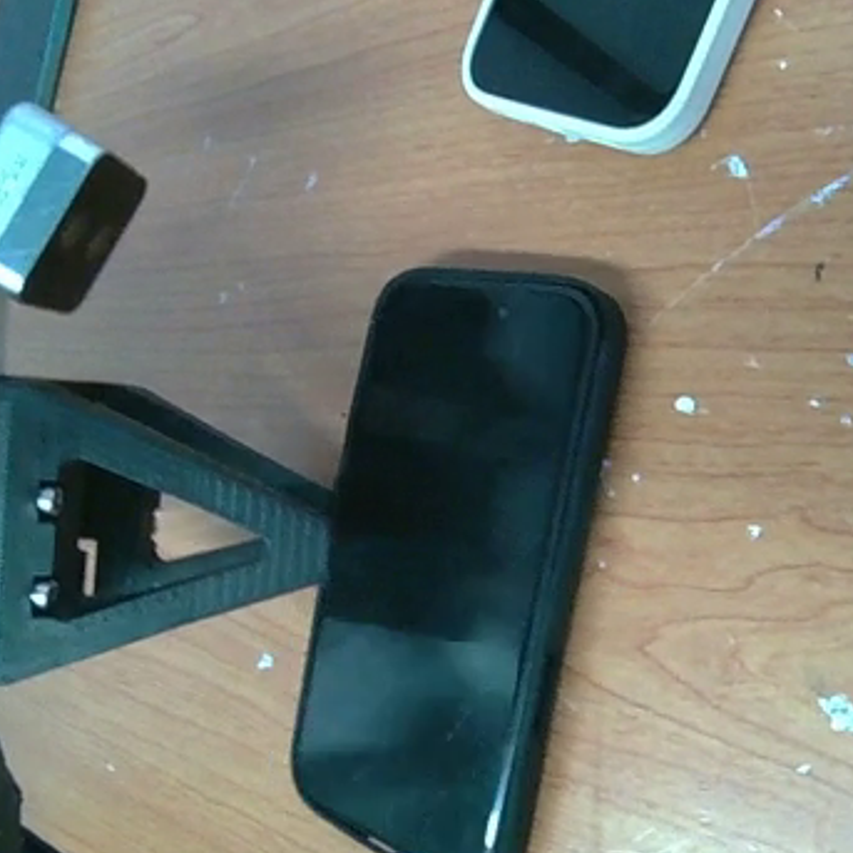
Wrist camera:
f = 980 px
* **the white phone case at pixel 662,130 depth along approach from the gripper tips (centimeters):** 16.3
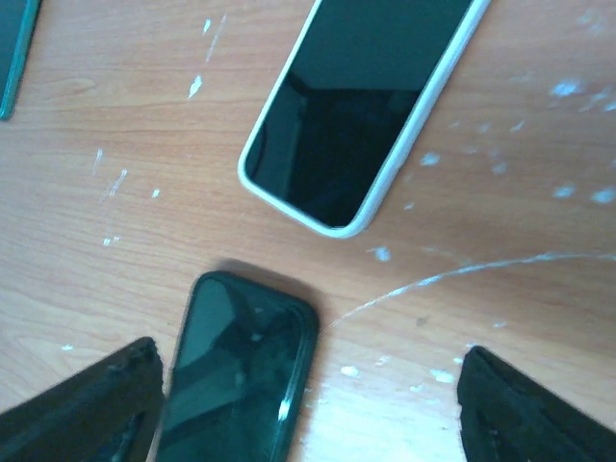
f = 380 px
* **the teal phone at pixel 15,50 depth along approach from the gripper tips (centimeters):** 27.7
